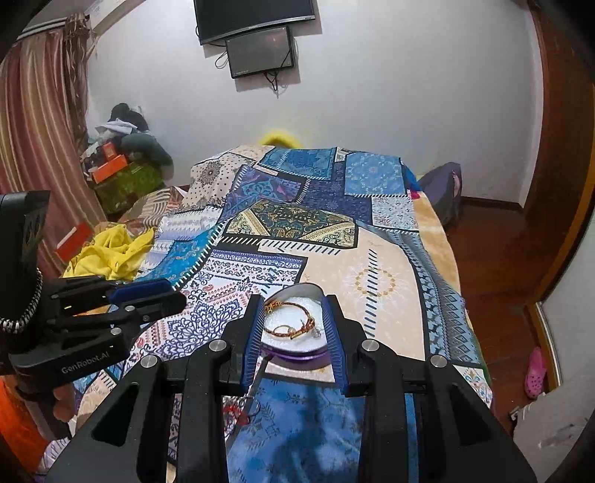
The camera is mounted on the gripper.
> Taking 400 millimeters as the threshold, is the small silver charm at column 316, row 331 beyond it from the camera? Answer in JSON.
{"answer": false}
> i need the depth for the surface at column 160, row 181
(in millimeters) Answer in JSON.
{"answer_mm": 1664}
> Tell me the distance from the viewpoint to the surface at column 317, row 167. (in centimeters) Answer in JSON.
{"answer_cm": 78.6}
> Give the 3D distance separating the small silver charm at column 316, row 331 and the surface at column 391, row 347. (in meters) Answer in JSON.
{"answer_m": 0.081}
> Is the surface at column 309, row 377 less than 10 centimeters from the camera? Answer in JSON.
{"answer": false}
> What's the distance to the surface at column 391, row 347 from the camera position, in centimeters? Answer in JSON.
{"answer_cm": 20.4}
